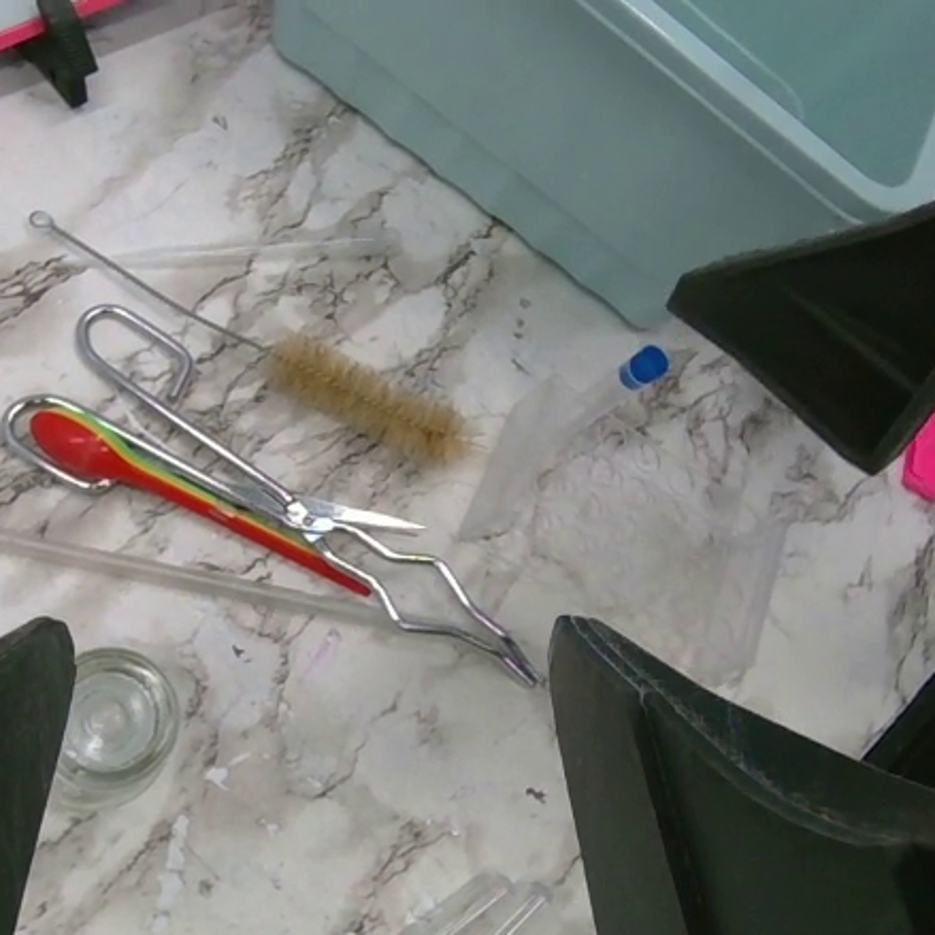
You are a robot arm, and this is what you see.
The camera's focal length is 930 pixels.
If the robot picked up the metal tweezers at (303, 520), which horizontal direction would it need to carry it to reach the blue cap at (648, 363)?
Right
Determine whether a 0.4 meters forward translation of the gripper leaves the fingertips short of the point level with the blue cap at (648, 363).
No
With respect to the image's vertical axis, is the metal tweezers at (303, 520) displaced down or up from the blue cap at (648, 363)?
Down
